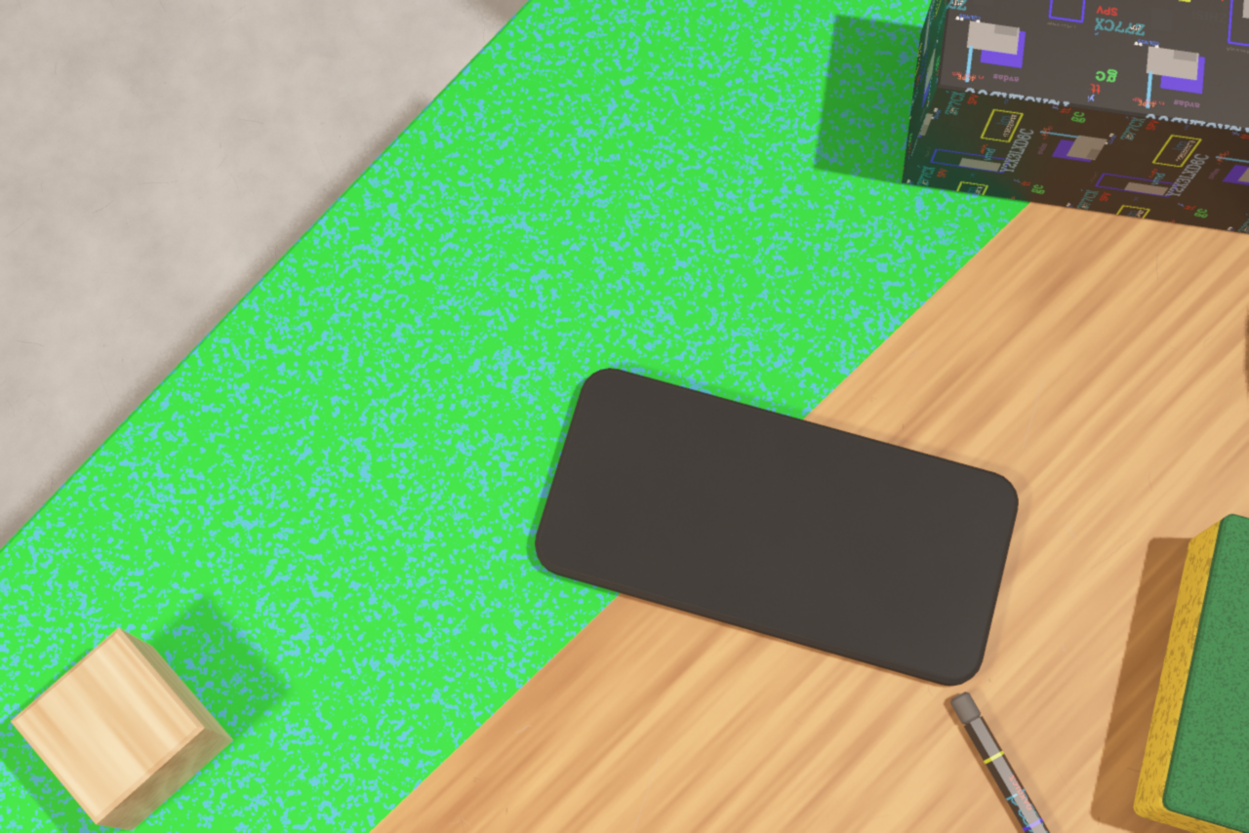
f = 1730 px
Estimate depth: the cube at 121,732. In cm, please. 52.6 cm.
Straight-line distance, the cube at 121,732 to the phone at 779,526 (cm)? 21.9 cm.
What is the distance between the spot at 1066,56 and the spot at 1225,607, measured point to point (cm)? 18.1 cm.
